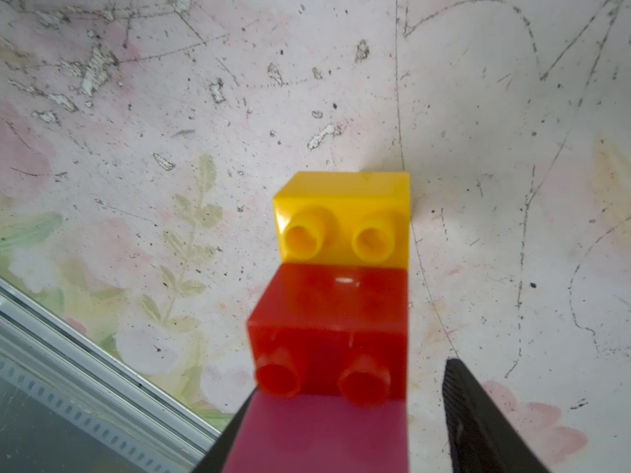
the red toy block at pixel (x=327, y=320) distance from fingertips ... 1.8 inches
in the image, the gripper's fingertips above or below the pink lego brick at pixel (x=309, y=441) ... above
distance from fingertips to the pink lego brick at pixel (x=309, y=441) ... 1.6 inches
